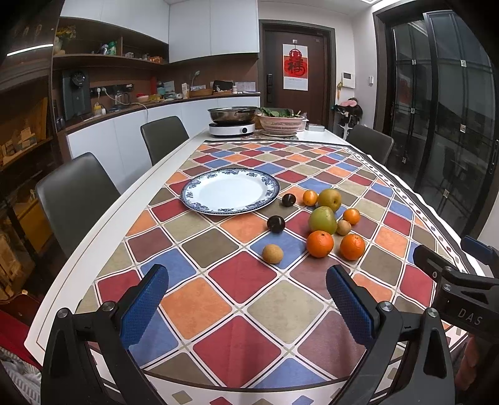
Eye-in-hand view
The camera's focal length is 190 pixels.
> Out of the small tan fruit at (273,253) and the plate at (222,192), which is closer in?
The small tan fruit.
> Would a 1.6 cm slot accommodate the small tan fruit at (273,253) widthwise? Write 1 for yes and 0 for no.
0
